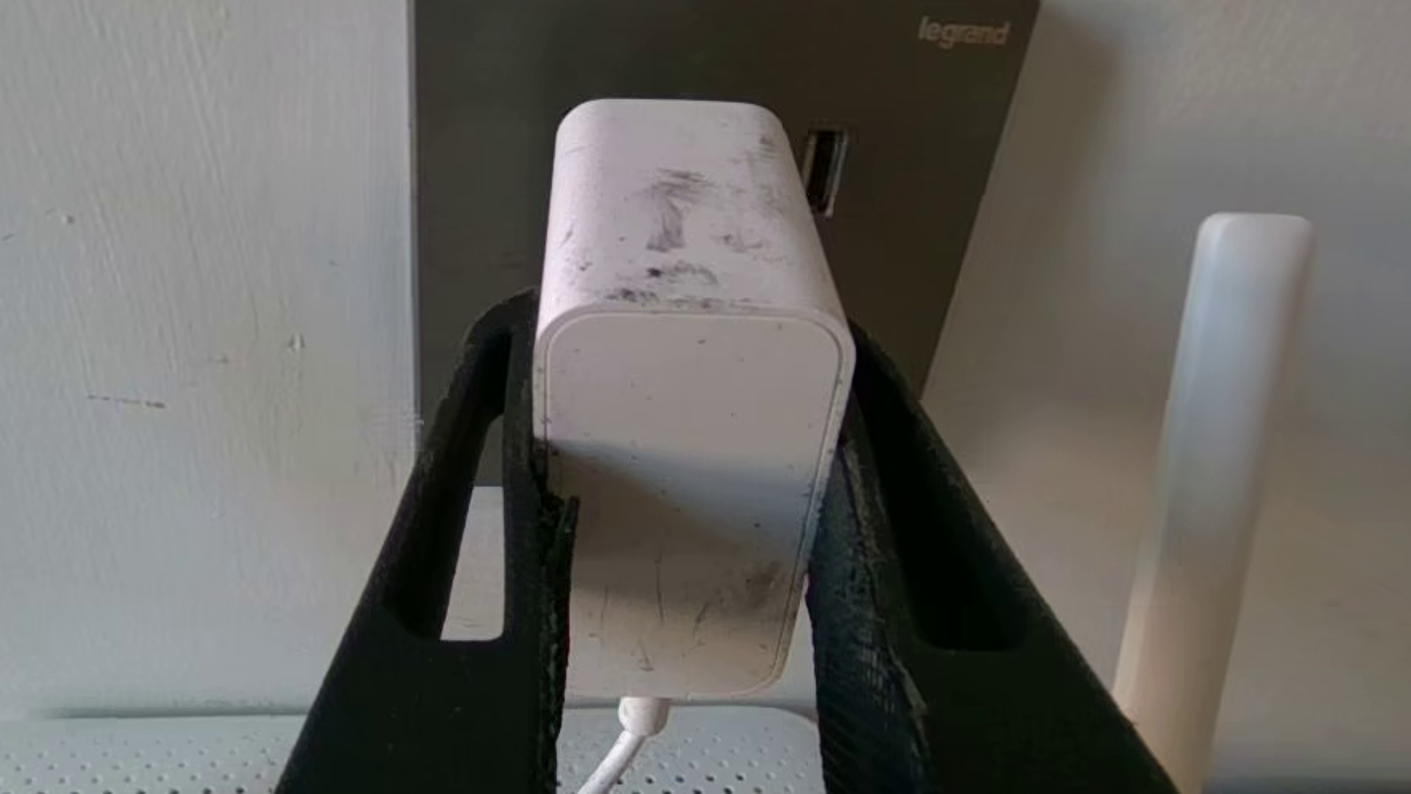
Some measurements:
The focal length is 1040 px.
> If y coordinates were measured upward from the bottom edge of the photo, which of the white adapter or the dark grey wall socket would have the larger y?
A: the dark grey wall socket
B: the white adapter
A
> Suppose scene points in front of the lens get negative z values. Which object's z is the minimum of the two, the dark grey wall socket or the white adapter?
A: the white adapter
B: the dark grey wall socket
B
